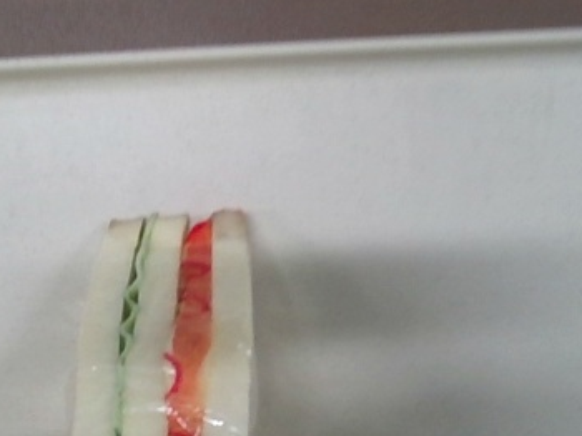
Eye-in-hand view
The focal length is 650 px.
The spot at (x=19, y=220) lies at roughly 21.4 cm from the camera.
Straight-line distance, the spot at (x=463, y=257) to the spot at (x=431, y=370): 4.2 cm.
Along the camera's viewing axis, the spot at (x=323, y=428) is 23.1 cm out.
